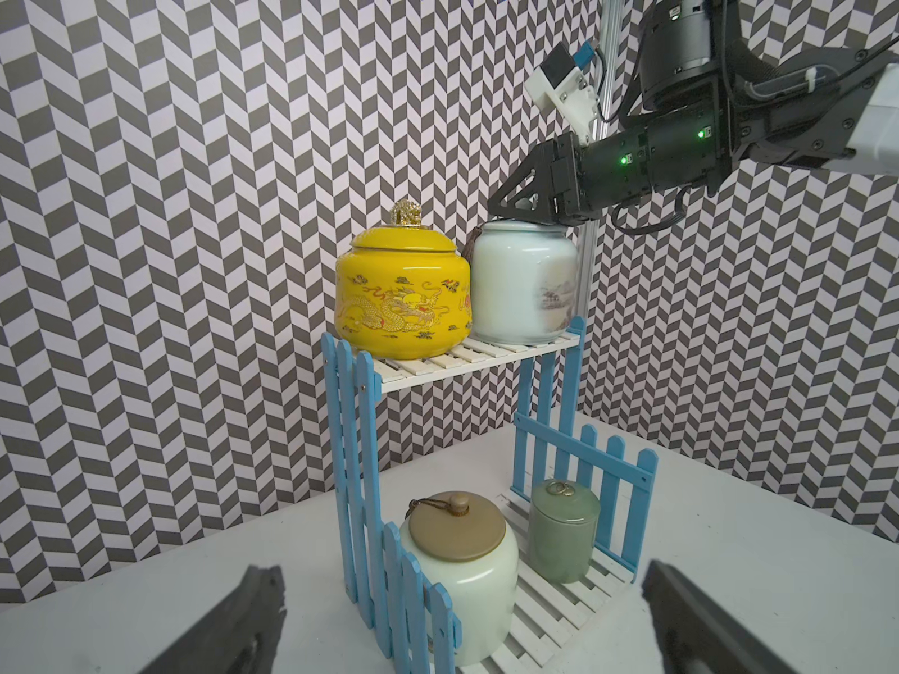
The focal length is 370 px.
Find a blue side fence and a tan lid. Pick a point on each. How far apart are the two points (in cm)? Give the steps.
Blue side fence: pixel (395, 597), depth: about 33.2 cm
Tan lid: pixel (455, 523), depth: about 38.6 cm
Difference across the image: about 6.8 cm
Depth difference = 38.6 - 33.2 = 5.4 cm
Total distance = sqrt(difference across the image^2 + depth difference^2) = sqrt(6.8^2 + 5.4^2) = 8.7 cm
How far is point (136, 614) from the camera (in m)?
0.423
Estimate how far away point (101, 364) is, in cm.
44.5
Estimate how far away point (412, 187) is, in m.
0.626
